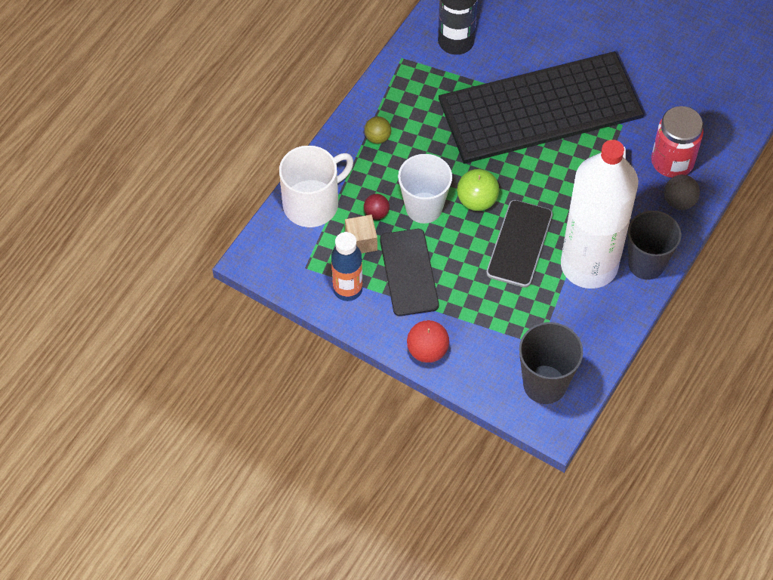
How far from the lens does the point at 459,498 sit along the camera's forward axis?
324.4cm

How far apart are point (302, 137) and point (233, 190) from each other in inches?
7.64

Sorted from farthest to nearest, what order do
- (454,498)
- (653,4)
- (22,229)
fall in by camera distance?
(22,229) → (454,498) → (653,4)

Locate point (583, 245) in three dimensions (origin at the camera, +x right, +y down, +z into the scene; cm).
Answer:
(28.6, -6.5, 246.9)

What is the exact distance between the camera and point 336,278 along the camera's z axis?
8.238ft

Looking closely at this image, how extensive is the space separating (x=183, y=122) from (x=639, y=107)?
126.9 cm

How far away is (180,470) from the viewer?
128.83 inches

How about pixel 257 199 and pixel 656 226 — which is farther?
pixel 257 199

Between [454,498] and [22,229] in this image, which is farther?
[22,229]

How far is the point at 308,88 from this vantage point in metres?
3.707

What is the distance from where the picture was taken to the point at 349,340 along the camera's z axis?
2527mm

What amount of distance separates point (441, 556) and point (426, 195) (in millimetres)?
843

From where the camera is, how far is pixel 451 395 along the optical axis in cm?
248.4

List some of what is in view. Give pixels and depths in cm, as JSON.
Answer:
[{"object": "cup", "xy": [424, 186], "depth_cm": 263.7}, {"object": "block", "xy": [363, 232], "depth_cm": 256.9}]

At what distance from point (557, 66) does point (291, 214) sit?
508 mm

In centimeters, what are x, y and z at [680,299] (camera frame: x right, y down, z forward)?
(59.5, 1.9, 345.3)

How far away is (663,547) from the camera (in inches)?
125.83

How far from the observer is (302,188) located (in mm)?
2652
